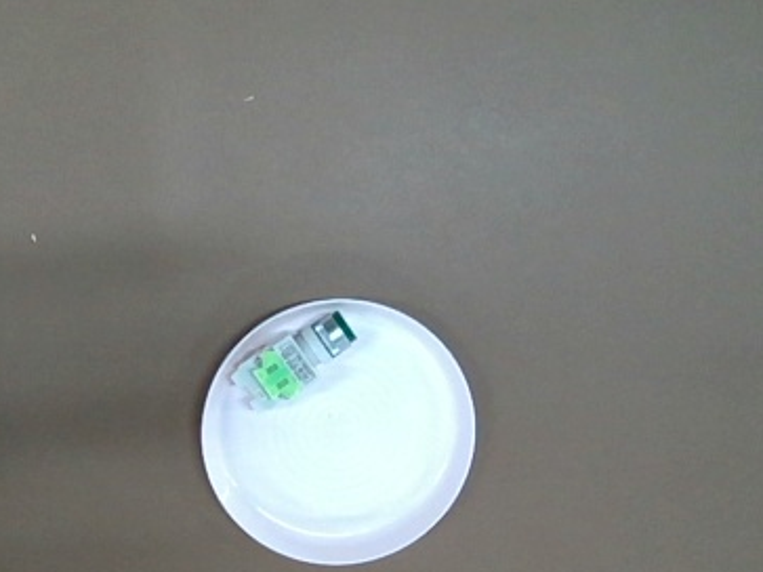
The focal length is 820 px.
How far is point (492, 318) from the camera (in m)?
0.556
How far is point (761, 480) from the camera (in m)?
0.582
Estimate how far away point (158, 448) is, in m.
0.563
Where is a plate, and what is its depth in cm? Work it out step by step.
Location: (341, 476)
Edge pixels: (202, 432), (473, 432)
Apparent size = 473 - 202 = 271 px
True size ≈ 18.4 cm
Depth = focal length × true size / apparent size = 820 × 18.4 / 271 = 55.7 cm
